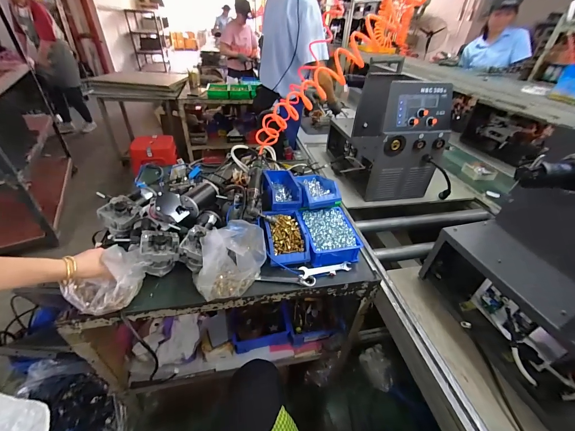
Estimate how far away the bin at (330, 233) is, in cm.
79.1
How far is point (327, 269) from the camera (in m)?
0.72
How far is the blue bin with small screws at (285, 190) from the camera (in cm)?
85.1
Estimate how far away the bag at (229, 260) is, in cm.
62.0
